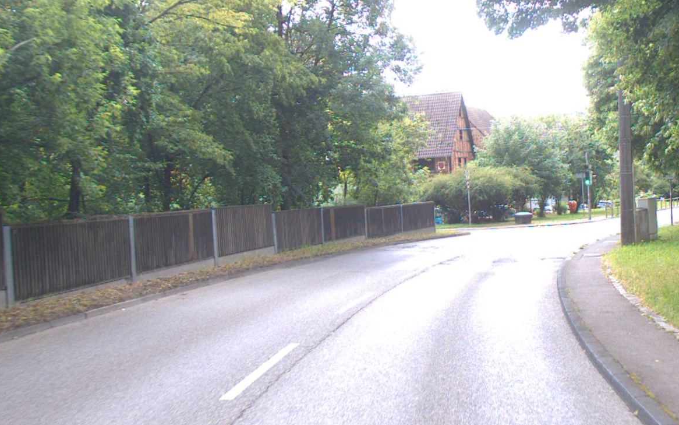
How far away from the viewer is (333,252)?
26.8m

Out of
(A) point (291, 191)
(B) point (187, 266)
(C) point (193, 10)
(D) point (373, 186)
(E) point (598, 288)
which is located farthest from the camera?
(D) point (373, 186)

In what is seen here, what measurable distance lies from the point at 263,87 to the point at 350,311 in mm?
11014

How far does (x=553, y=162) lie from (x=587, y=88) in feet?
130

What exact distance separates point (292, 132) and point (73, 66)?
15.2 metres

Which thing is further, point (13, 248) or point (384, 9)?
point (384, 9)

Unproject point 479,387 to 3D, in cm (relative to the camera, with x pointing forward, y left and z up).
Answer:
(807, -121, -144)

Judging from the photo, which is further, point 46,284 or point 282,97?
point 282,97

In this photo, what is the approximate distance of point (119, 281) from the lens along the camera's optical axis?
1544 cm

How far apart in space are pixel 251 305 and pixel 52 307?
3.10 meters

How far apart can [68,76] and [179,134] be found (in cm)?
813

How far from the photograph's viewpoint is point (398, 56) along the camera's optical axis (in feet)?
97.8

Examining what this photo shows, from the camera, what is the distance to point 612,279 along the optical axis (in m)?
17.4

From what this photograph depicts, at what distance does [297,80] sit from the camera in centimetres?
2464

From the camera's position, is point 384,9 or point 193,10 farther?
point 384,9

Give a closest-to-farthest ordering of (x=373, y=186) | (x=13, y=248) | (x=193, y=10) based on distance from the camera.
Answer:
(x=13, y=248), (x=193, y=10), (x=373, y=186)

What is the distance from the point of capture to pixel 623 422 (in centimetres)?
673

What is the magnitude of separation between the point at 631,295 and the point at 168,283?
25.7ft

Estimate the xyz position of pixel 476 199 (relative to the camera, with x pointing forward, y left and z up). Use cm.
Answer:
(5973, -879, 83)

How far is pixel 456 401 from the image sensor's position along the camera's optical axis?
7520mm

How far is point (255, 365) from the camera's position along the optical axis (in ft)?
30.1

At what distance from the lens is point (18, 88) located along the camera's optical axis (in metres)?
11.7

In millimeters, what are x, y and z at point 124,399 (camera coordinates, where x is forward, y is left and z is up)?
(7655, 1704, -1416)
